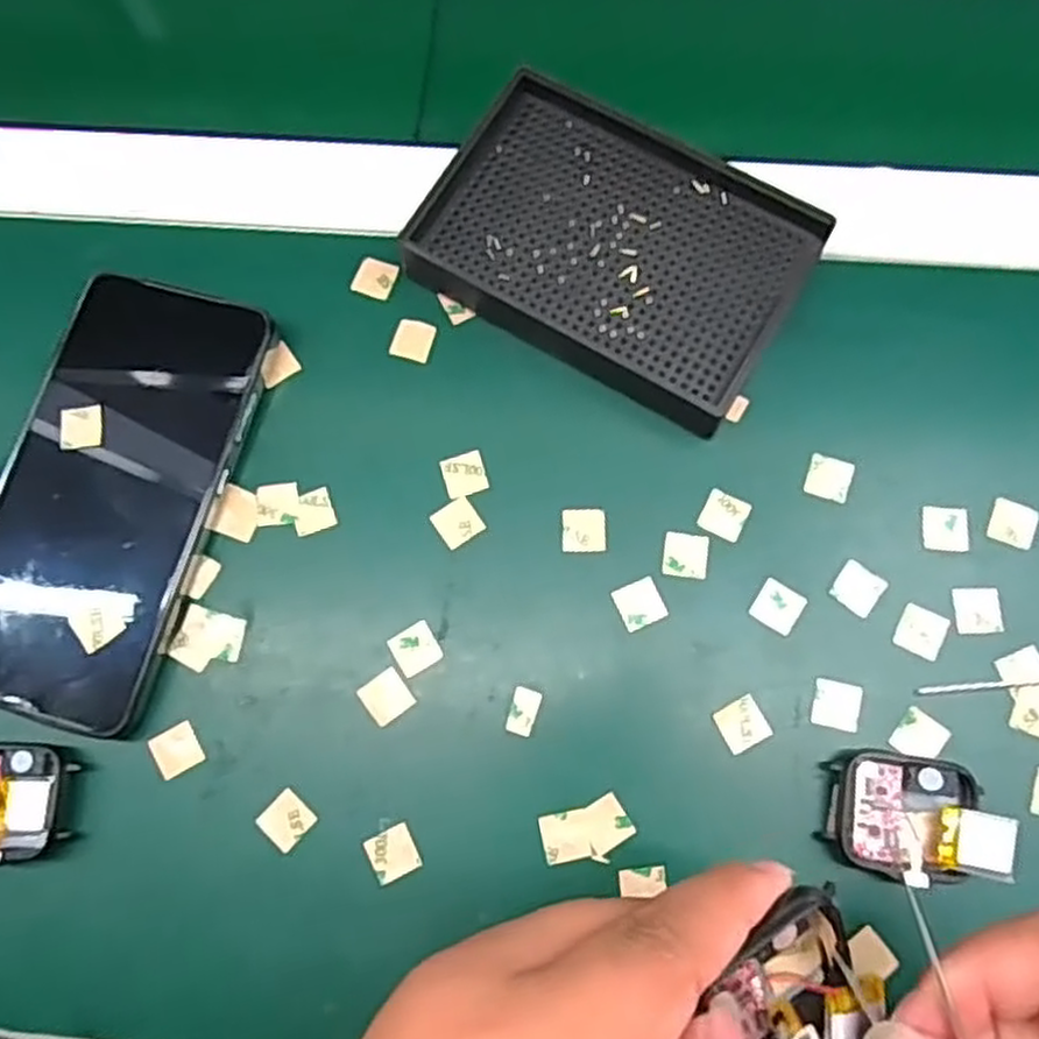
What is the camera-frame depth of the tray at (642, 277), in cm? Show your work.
Edges: (457, 150), (778, 327)
Actual size across the view ~ 14.0 cm
Apparent size = sqrt((778 - 457)**2 + (327 - 150)**2) = 367 px
Focal length ~ 860 px
Depth = focal length * actual size / apparent size = 860 * 14.0 / 367 = 32.8 cm
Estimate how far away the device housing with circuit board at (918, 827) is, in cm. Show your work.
Edges: (824, 813), (1018, 832)
Actual size across the view ~ 6.2 cm
Apparent size = sqrt((1018 - 824)**2 + (832 - 813)**2) = 195 px
Depth = focal length * actual size / apparent size = 860 * 6.2 / 195 = 27.3 cm
